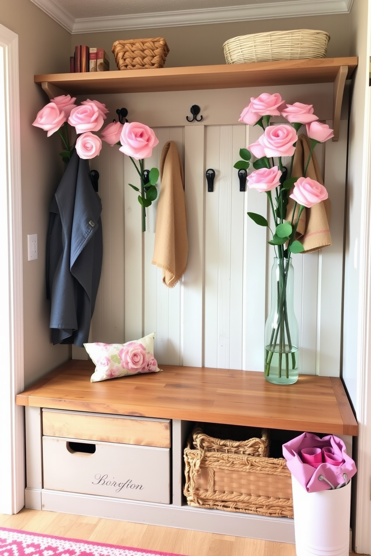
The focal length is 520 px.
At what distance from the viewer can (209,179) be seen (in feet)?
8.13

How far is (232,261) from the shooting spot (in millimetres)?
2518

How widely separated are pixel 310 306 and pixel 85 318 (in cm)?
107

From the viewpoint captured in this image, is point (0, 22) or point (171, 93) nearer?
point (0, 22)

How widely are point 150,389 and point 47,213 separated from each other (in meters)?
0.95

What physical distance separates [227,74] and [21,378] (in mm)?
1569

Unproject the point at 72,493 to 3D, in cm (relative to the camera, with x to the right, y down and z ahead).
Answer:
(-48, 92, 222)

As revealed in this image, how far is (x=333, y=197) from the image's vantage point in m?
2.36

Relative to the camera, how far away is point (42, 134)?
2385 mm

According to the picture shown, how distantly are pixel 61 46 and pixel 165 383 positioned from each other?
5.55 ft

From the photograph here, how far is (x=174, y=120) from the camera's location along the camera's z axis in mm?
2488

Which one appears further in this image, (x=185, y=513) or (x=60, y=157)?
(x=60, y=157)

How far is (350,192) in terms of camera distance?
2.23 metres

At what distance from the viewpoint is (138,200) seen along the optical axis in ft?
8.13

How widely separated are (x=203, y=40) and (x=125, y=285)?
1250 millimetres

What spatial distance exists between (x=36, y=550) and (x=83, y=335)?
94 cm

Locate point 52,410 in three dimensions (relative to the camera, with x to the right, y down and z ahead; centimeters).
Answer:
(-56, 56, 221)

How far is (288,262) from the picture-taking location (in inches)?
89.0

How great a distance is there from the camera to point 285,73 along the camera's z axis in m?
2.17

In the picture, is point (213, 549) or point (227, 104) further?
point (227, 104)

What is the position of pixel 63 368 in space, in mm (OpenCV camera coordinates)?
(-612, 452, 2613)
